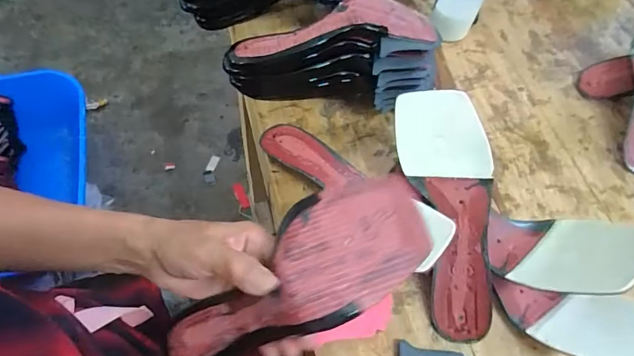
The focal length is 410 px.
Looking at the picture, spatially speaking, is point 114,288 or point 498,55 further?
point 498,55

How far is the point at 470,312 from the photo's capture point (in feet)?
1.262

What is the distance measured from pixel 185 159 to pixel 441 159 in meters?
0.956

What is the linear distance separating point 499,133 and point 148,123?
108.4 cm

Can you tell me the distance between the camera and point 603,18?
62.9 cm

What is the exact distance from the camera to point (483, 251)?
0.386 m

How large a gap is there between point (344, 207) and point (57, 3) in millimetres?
1662

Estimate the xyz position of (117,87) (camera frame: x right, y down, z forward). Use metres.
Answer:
(-0.653, -0.295, 1.310)

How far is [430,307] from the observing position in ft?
1.314

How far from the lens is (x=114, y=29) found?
56.35 inches

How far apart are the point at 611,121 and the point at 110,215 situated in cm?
59.5

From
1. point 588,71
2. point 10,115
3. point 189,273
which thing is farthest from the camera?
point 10,115

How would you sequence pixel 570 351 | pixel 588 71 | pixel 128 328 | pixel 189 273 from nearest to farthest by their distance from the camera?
pixel 189 273 < pixel 570 351 < pixel 128 328 < pixel 588 71

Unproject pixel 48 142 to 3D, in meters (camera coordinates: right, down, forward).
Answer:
(-0.767, -0.101, 1.138)

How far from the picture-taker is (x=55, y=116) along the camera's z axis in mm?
1130

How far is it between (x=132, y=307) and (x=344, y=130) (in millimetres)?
309

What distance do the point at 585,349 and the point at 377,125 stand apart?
302mm

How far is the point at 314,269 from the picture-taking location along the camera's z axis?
27.3 cm

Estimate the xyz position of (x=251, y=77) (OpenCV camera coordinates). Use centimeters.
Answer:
(-7.5, -11.3, 46.0)

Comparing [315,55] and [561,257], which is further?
[315,55]

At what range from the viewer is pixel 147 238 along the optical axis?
0.297 meters

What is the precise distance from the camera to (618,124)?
0.536 meters

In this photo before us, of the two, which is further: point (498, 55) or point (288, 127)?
point (498, 55)
